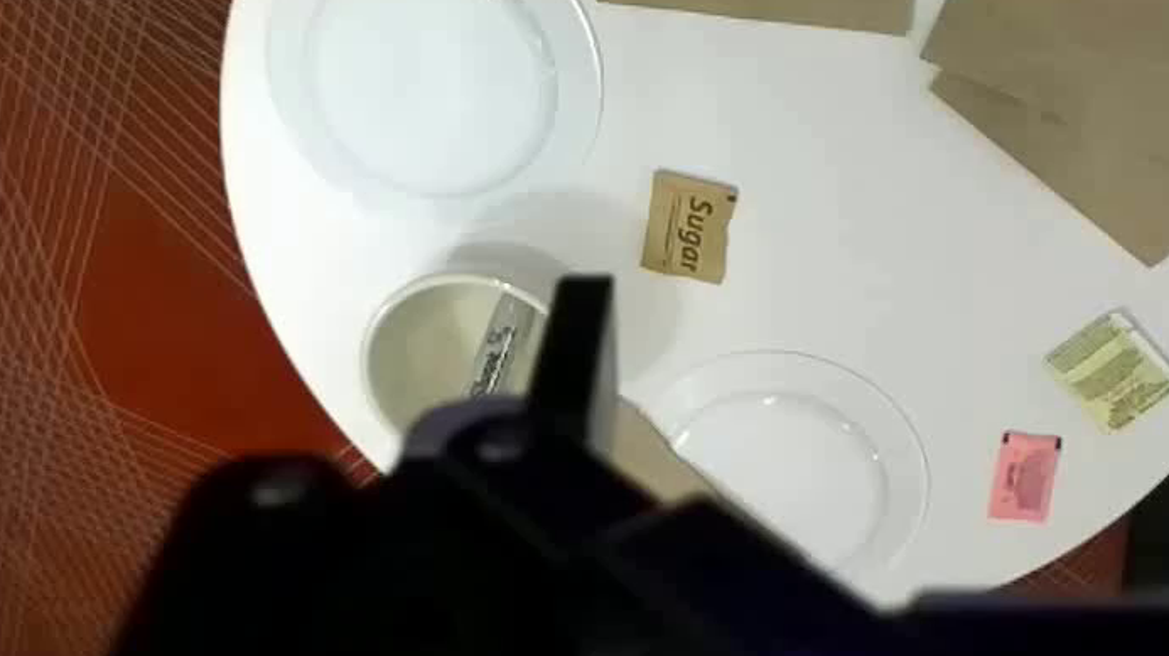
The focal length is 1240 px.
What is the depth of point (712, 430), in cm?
75.5
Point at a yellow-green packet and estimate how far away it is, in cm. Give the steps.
Position in the image: (1112, 370)
Edges: (1078, 399), (1147, 341)
Size in the image = sqrt((1147 - 1078)**2 + (399 - 341)**2) = 90 px
Real size ~ 5.3 cm
Depth = focal length * real size / size in the image = 1240 * 5.3 / 90 = 73.0 cm
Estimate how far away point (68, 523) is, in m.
1.139
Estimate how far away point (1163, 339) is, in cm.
71.4
